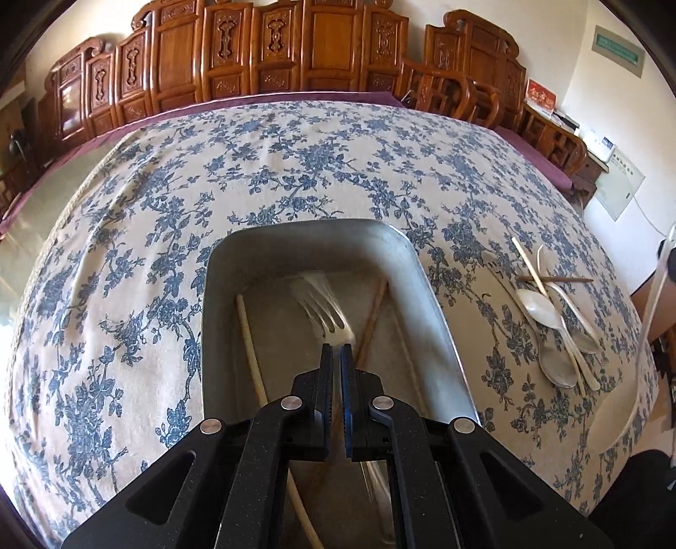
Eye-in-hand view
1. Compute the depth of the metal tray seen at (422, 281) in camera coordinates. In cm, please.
about 14.9 centimetres
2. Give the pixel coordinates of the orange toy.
not in frame
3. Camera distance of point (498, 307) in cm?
about 20.4 centimetres
